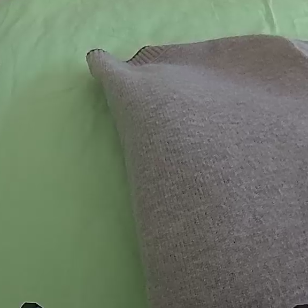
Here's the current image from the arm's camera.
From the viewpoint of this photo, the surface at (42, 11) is 0.426 m away.
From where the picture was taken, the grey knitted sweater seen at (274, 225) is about 0.142 m away.
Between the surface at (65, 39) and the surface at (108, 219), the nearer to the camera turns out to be the surface at (108, 219).
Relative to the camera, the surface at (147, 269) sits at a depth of 0.146 m.
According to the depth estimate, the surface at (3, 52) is 0.389 m from the camera.
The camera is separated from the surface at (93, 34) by 0.374 m.
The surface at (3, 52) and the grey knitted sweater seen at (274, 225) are 0.392 m apart.
